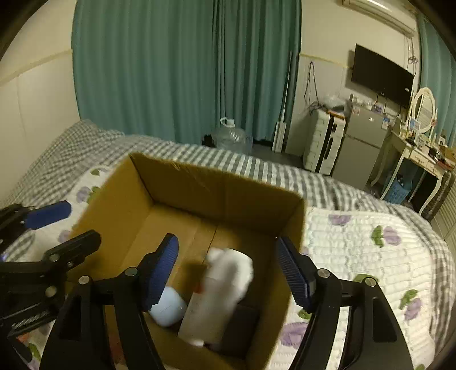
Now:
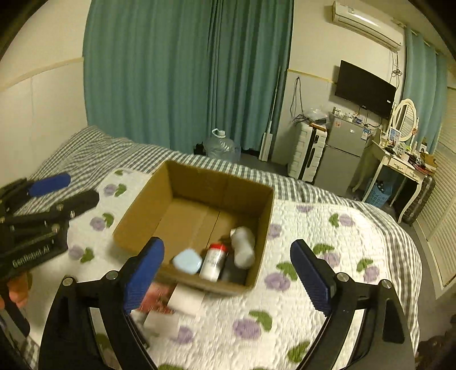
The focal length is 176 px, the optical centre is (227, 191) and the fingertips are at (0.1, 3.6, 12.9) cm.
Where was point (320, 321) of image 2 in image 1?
out of view
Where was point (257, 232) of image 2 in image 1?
[272, 258]
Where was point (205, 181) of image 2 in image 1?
[192, 182]
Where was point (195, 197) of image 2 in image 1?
[181, 205]
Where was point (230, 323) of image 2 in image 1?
out of view
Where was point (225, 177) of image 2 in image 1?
[220, 175]
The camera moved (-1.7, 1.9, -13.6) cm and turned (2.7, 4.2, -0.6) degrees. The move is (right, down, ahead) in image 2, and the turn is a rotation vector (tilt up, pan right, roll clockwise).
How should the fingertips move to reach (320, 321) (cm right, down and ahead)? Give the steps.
Same point in image 1: out of view, so can't triangulate
Estimated depth ≈ 20.8 cm
Right of the camera ≈ 15.9 cm
Down from the camera ≈ 22.4 cm
Offset = (right, down, depth) − fingertips = (15.9, 22.4, 20.8) − (0.1, 3.6, 12.9) = (15.8, 18.8, 7.9) cm
If I closed now, would that point be between the fingertips? no
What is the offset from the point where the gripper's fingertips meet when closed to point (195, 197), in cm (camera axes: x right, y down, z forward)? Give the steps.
Same point in image 1: (181, 205)
Lens distortion: small
With the camera's turn undone = (181, 205) rotated by (-2.7, -4.2, 0.6) degrees = (166, 213)
Disparity in x = 166 − 195 = -29 px
Pixels from centre = 166 − 227 = -61 px
Depth = (focal length × move right − pixels from centre × move ahead) / disparity = (176 × (-1.7) − (-61) × (-13.6)) / (-29) = (-299.2 − 829.6) / (-29) = -1128.8 / (-29) = 38.9 cm
Right of the camera ≈ -7.3 cm
Down from the camera ≈ 1.3 cm
Offset = (right, down, depth) − fingertips = (-7.3, 1.3, 38.9) − (0.1, 3.6, 12.9) = (-7.4, -2.3, 26.0) cm
If I closed now, would that point be between the fingertips? no
